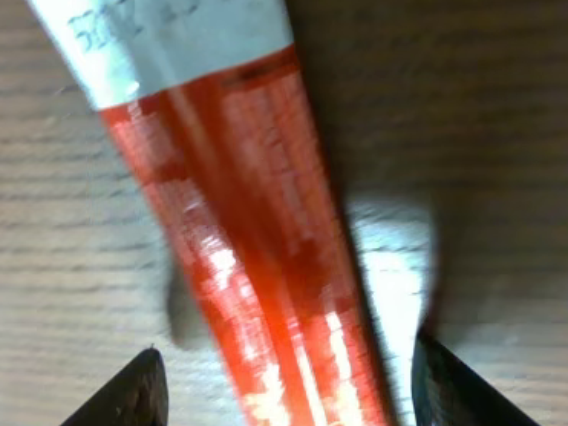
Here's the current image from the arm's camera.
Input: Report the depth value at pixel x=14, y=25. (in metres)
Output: The distance from the camera to pixel x=14, y=25 is 0.074 m.
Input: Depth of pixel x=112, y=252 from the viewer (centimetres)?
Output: The estimated depth of pixel x=112, y=252 from the camera is 9.4 cm.
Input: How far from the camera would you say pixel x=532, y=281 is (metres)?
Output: Seen from the camera, pixel x=532, y=281 lies at a depth of 0.084 m.
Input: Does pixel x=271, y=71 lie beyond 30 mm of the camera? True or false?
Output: True
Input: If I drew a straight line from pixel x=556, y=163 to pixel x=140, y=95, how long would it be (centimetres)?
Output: The 3D distance between pixel x=556, y=163 and pixel x=140, y=95 comes to 6.1 cm.
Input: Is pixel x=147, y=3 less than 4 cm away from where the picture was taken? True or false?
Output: False
